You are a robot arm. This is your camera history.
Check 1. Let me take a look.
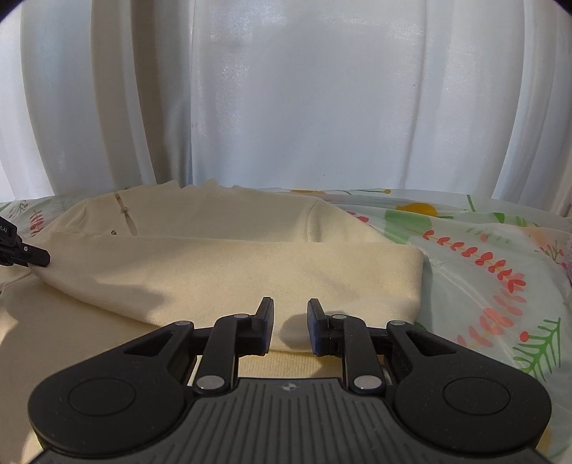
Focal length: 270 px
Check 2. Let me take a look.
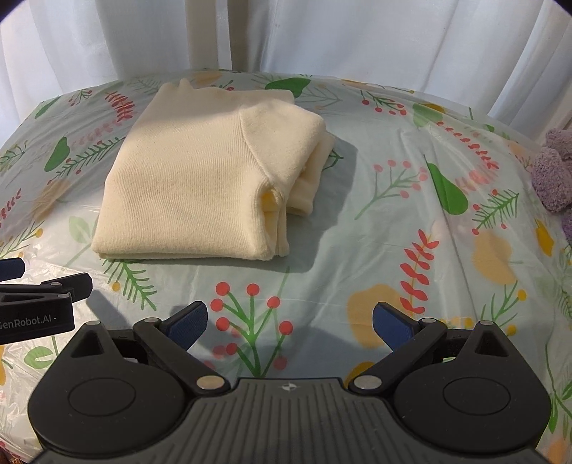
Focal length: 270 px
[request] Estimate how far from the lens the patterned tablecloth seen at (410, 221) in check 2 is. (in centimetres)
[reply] about 26.6 cm
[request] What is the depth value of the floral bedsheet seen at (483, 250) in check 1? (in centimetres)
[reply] about 23.1 cm
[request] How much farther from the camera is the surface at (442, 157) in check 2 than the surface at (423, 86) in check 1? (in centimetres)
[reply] 4.4 cm
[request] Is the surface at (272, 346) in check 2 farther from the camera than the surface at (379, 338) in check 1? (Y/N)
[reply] Y
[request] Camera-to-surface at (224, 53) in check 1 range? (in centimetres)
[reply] about 27.7 cm
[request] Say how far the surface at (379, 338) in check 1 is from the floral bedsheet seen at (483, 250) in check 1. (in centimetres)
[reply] about 23.2 cm
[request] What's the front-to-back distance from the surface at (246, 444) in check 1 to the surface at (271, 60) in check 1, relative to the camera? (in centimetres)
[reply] about 24.9 cm
